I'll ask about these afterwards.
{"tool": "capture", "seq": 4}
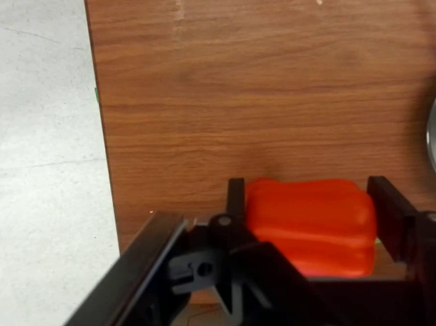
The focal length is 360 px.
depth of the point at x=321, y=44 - 28.4cm
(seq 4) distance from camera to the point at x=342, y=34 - 28.0cm
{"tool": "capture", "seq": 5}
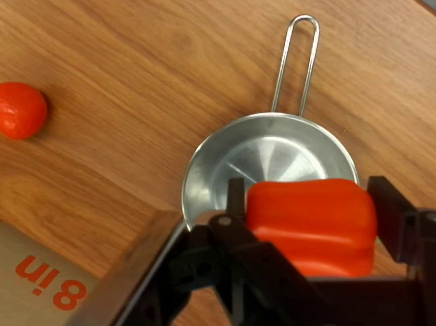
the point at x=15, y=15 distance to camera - 28.4cm
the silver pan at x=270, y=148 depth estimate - 27.9cm
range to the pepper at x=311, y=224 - 14.5cm
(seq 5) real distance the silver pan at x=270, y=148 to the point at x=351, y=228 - 14.2cm
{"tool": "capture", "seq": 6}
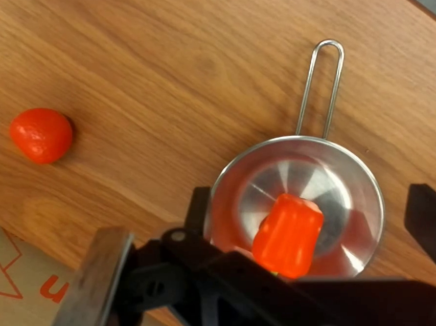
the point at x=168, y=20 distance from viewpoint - 27.0cm
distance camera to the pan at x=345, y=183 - 27.5cm
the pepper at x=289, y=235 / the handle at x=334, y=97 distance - 10.5cm
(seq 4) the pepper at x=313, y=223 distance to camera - 14.7cm
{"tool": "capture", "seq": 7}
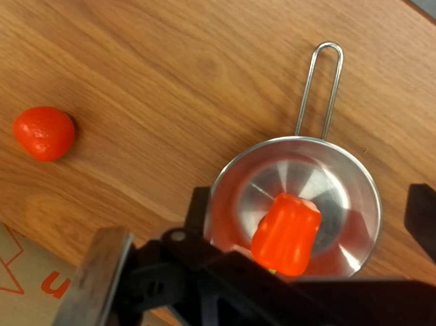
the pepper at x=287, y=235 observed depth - 25.1cm
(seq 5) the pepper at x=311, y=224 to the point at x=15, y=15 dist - 27.4cm
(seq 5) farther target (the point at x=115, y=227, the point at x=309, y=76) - the point at x=115, y=227
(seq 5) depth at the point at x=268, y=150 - 28.0cm
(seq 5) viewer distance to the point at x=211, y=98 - 28.2cm
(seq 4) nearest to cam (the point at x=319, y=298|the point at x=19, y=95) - the point at x=319, y=298
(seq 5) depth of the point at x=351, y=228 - 14.3cm
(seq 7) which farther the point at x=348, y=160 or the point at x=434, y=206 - the point at x=348, y=160
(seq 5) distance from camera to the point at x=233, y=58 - 27.2cm
